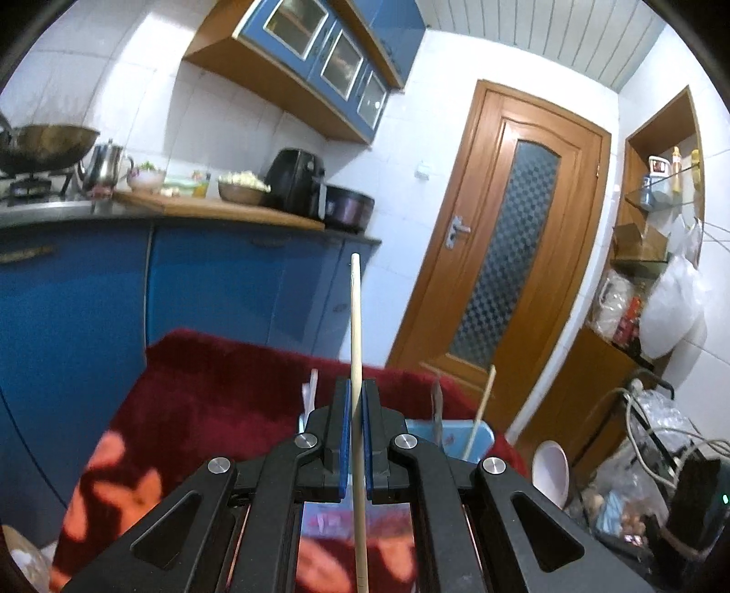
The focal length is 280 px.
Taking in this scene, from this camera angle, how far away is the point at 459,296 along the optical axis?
4.713 ft

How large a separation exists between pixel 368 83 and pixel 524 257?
1207 millimetres

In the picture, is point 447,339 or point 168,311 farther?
point 447,339

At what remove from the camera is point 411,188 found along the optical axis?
1.421 metres

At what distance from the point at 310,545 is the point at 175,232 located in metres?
0.564

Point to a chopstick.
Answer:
(356, 310)

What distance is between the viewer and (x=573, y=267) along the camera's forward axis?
116.1 cm

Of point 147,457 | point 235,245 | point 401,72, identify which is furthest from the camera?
point 401,72

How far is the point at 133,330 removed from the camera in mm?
442

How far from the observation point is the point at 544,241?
3.958 feet

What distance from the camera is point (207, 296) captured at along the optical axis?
61.9 centimetres

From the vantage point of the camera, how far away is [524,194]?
120.6 cm

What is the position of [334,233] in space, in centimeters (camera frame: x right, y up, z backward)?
(-9.1, 29.5, -103.0)

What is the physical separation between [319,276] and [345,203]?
438mm

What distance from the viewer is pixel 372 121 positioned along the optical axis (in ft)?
4.280

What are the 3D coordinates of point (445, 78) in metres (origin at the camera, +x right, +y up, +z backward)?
(0.515, 1.392, -1.184)

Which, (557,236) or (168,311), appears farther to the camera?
(557,236)

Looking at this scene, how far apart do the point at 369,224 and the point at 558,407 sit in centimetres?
139.3
